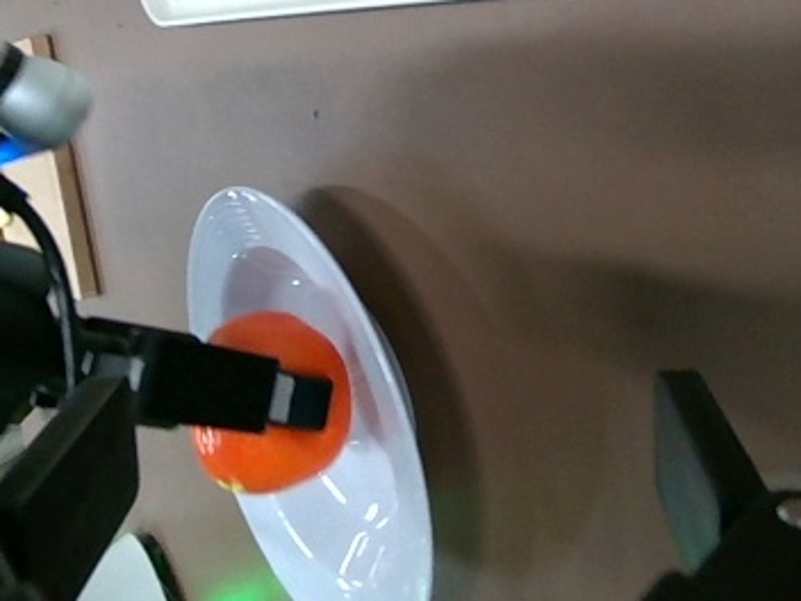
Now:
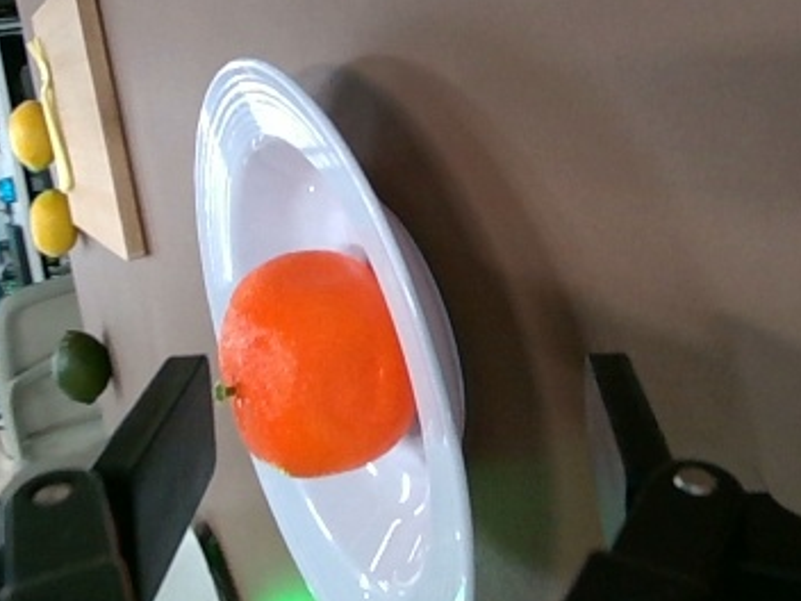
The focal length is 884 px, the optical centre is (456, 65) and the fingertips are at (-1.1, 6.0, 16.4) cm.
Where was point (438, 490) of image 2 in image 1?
[402, 509]
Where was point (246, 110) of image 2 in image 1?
[244, 223]
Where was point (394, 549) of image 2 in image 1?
[361, 556]
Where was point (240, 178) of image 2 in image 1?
[230, 267]
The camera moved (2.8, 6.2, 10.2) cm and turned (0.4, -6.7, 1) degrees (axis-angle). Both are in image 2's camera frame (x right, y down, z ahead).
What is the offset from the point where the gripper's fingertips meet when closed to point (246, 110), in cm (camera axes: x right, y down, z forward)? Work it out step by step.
Same point in image 1: (244, 223)
Lens distortion: small
With the camera's turn undone = (244, 223) rotated by (-0.4, 6.7, -1) degrees = (353, 229)
Disparity in y = 229 - 110 = 119 px
Pixels from centre = 229 - 65 = 164 px
Depth = (focal length × move down - pixels from centre × move ahead) / disparity = (884 × 6.2 - 164 × 10.2) / 119 = (5480.8 - 1672.8) / 119 = 3808 / 119 = 32.0 cm
Right of the camera = (x - centre x) × depth / focal length = (246 - 456) × 32.0 / 884 = -7.6 cm
Down from the camera = (y - centre y) × depth / focal length = (110 - 65) × 32.0 / 884 = 1.6 cm
Offset = (right, down, depth) - fingertips = (-7.6, 1.6, 32.0) - (-1.1, 6.0, 16.4) = (-6.5, -4.4, 15.6) cm
Between the fingers? no
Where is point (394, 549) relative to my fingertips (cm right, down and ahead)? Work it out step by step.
Same point in image 1: (361, 556)
Lens distortion: small
With the camera's turn undone = (361, 556) rotated by (-0.4, 6.7, -1) degrees = (473, 562)
Disparity in x = 473 - 394 = 79 px
Pixels from centre = 473 - 456 = 17 px
Depth = (focal length × move right - pixels from centre × move ahead) / disparity = (884 × 2.8 - 17 × 10.2) / 79 = (2475.2 - 173.4) / 79 = 2301.8 / 79 = 29.1 cm
Right of the camera ≈ -2.0 cm
Down from the camera ≈ 16.1 cm
Offset = (right, down, depth) - fingertips = (-2.0, 16.1, 29.1) - (-1.1, 6.0, 16.4) = (-0.9, 10.1, 12.7) cm
Between the fingers? no
